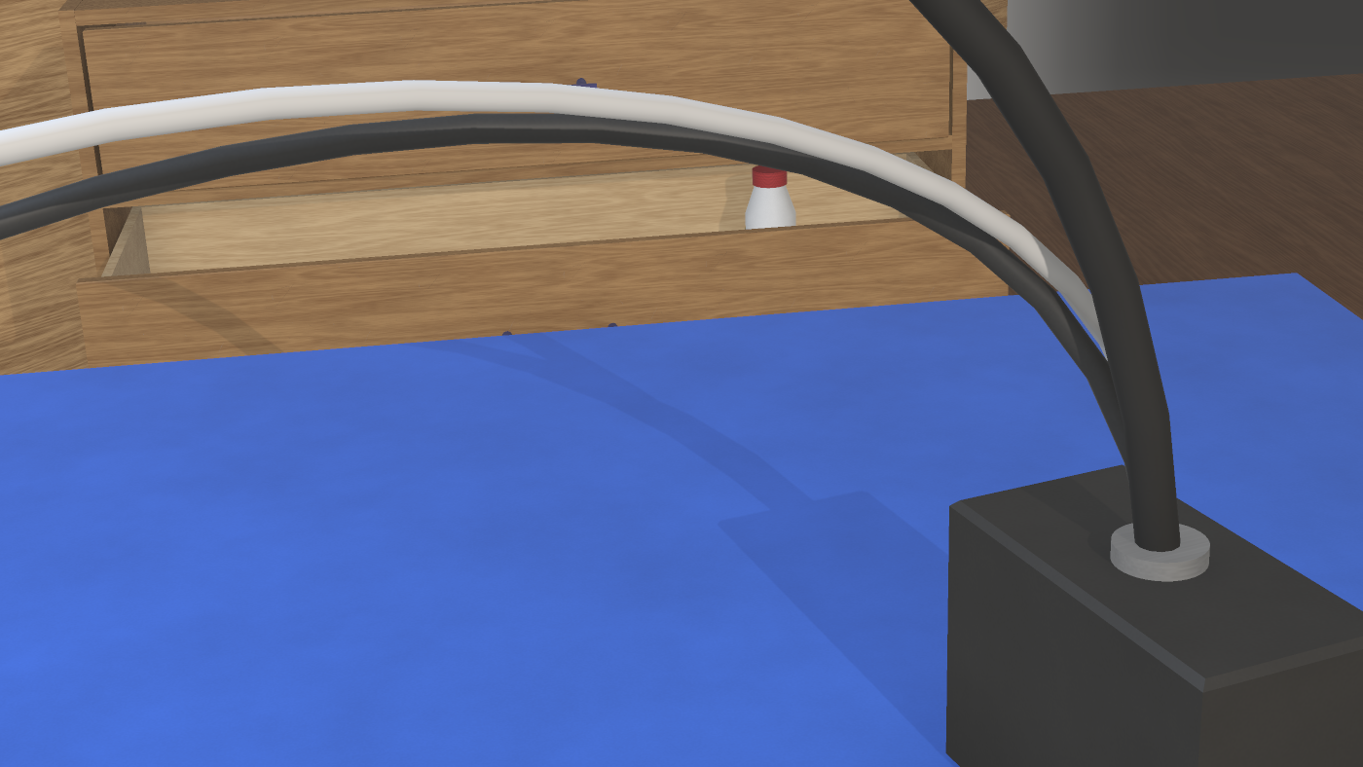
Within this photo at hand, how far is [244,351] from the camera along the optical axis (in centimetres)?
149.9

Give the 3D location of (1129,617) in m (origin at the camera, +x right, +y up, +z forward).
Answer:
(0.105, -0.055, 0.467)

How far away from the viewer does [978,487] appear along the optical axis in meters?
0.73

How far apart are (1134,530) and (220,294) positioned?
109.5 cm

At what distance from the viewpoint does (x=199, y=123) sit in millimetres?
344

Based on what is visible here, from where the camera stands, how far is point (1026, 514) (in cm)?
52.1

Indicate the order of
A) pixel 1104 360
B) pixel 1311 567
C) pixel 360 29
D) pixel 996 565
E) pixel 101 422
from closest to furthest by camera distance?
pixel 1104 360 < pixel 996 565 < pixel 1311 567 < pixel 101 422 < pixel 360 29

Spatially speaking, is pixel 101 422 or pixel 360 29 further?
pixel 360 29

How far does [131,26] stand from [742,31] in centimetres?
49.2

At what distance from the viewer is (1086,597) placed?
478mm

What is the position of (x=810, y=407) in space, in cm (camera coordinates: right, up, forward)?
(5.3, -1.0, 81.2)

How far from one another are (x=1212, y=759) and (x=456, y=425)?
42.4 cm

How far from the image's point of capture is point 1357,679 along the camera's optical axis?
455 mm

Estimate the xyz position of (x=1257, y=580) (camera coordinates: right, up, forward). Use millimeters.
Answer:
(139, -48, 482)

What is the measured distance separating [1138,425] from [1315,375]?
1.263 ft

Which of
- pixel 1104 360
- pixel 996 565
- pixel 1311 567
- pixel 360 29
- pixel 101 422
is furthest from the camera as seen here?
pixel 360 29

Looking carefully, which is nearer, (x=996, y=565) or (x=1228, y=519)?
(x=996, y=565)

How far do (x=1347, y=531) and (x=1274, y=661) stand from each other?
26.0cm

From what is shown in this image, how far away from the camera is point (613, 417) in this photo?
2.657 feet

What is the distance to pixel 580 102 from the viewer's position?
0.39 metres

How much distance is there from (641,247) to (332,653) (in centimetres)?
90.4

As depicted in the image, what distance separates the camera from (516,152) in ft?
5.45
